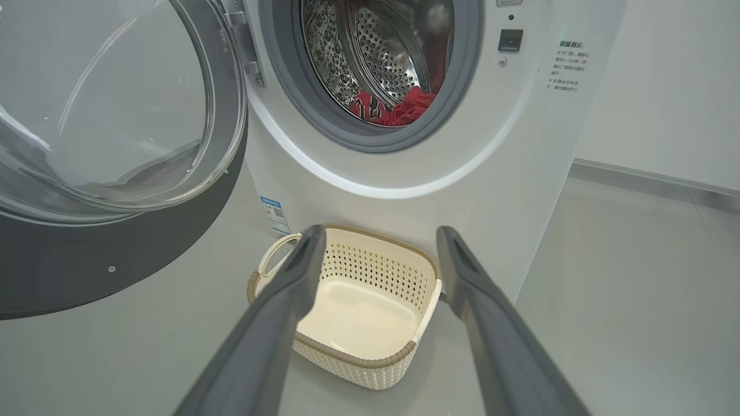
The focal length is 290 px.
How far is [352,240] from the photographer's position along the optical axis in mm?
558

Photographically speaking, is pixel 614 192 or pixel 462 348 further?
pixel 614 192

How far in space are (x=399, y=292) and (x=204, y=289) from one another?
0.43 metres

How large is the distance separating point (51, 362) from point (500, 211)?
0.85m

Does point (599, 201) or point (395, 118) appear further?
point (599, 201)

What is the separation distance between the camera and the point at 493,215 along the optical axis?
0.41 m

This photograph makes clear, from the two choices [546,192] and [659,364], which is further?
[659,364]

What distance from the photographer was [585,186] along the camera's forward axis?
89.1 centimetres

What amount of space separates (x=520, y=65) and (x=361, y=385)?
47.6 centimetres

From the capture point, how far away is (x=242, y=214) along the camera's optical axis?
2.786 feet

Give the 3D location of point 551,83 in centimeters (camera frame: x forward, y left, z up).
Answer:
(28.3, -18.4, 15.3)

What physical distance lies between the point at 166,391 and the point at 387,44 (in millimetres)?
859

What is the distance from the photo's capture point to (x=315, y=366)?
19.94 inches

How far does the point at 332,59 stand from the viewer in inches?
26.78

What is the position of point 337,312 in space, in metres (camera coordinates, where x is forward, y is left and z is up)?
(0.574, 0.065, -0.159)

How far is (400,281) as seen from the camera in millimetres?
545

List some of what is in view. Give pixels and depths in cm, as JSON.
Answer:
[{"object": "blue label", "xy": [272, 215], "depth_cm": 67.1}, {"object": "basket", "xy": [358, 372], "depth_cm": 39.9}]

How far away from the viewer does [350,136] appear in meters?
0.46
